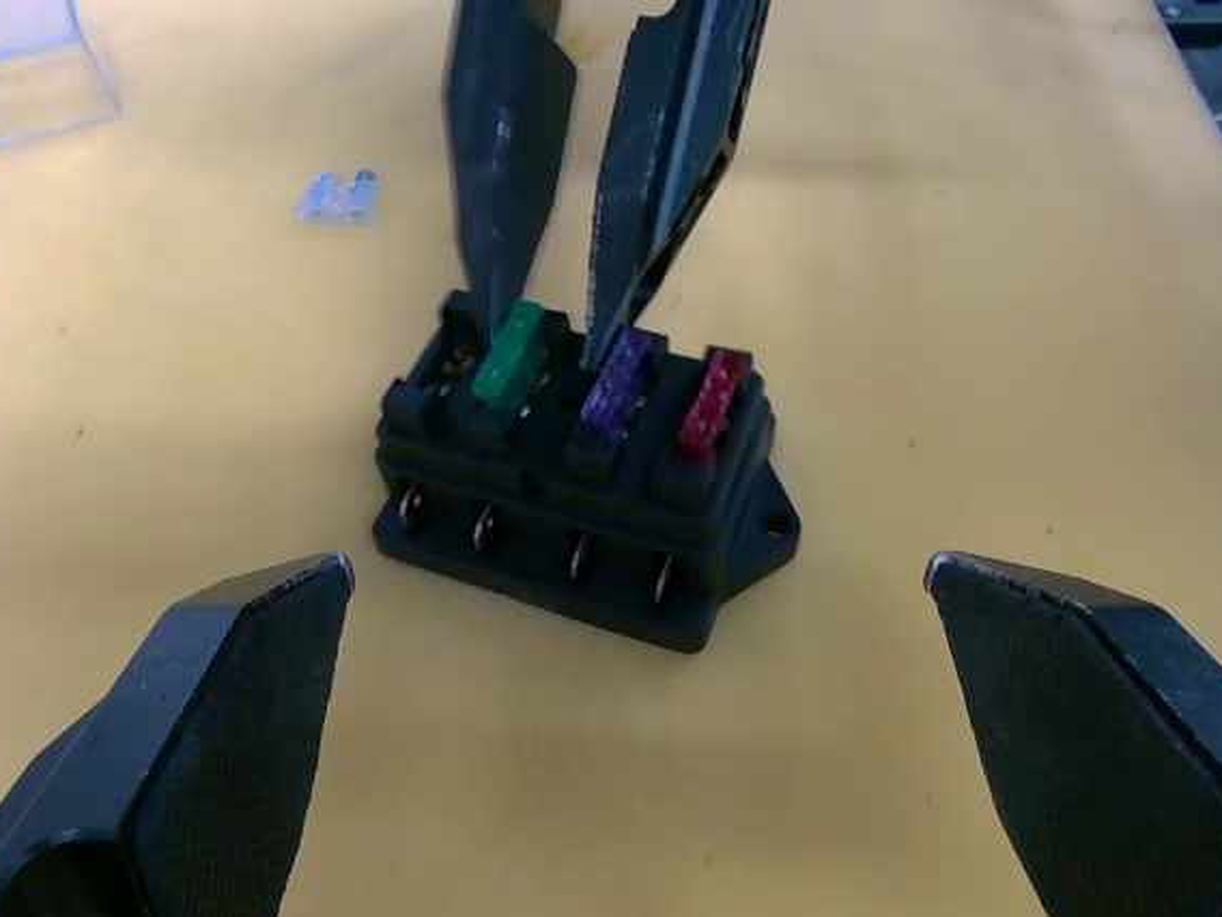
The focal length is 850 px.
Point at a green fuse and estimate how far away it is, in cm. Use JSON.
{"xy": [510, 367], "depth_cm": 13.9}
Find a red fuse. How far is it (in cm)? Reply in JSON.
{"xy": [726, 367], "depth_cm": 13.6}
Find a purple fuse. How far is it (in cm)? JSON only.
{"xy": [612, 403], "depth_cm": 13.6}
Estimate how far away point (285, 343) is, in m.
0.185
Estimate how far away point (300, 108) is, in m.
0.223
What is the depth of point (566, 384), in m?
0.145
